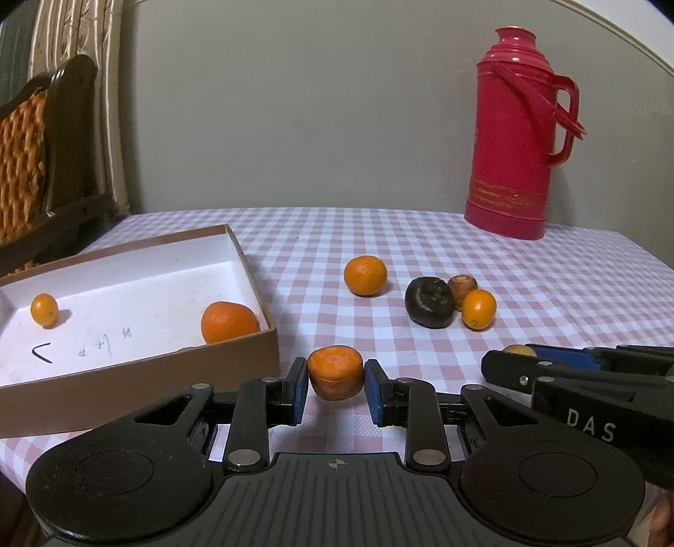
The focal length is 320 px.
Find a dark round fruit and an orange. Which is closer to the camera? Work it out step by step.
Dark round fruit: pixel (429, 301), depth ≈ 23.9 cm
Orange: pixel (366, 274), depth ≈ 27.3 cm
Depths: 23.9 < 27.3
Closer: dark round fruit
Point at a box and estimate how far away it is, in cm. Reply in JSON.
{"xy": [125, 344], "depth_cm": 21.0}
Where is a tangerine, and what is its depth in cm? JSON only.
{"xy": [478, 308], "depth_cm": 22.9}
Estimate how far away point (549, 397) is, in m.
0.089
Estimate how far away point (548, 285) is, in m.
0.310
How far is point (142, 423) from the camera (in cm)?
6.5
